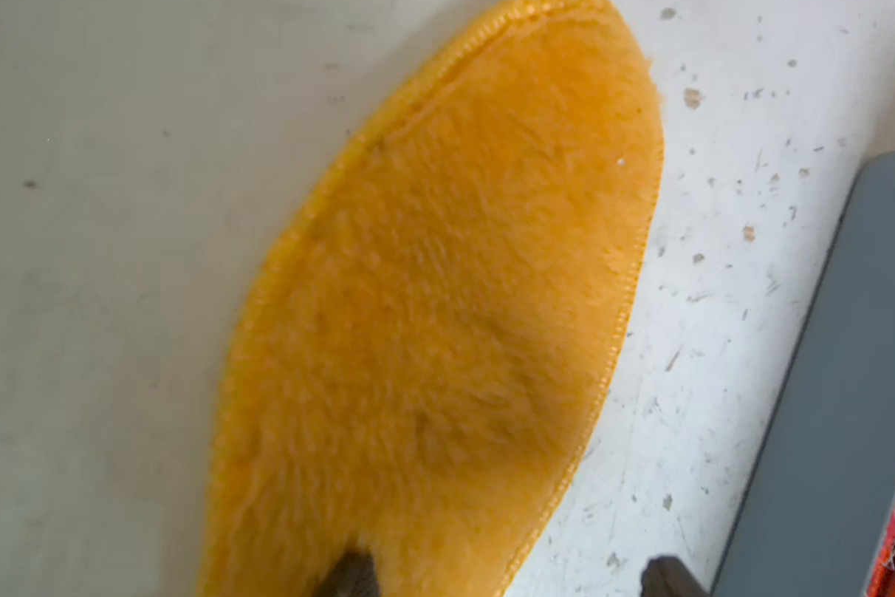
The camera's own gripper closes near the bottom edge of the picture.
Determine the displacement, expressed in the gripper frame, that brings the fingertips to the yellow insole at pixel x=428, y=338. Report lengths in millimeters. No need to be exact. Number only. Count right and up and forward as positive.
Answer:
[-16, +39, +19]
